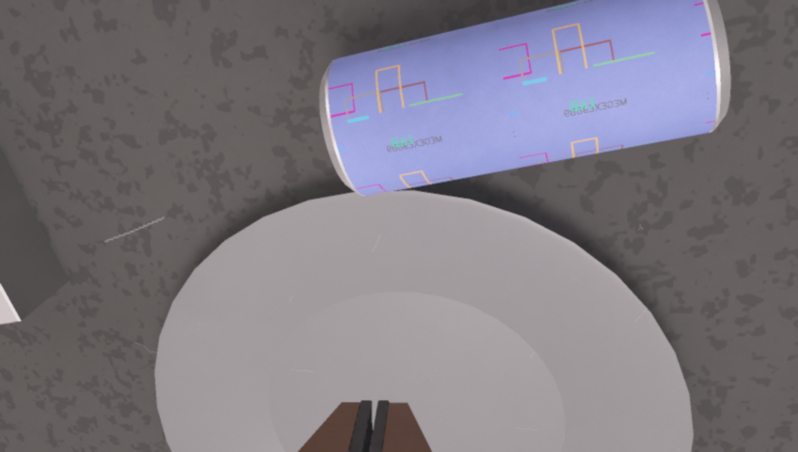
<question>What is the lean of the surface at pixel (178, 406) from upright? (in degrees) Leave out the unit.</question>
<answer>79</answer>
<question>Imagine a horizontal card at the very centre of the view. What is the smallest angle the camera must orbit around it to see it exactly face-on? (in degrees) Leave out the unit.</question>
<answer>27</answer>
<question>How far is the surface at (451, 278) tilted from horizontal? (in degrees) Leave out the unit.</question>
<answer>17</answer>
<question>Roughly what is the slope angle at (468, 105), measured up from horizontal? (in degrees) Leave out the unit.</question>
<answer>13</answer>
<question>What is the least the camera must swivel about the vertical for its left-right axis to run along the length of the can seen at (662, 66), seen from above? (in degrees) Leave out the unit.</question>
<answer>15</answer>
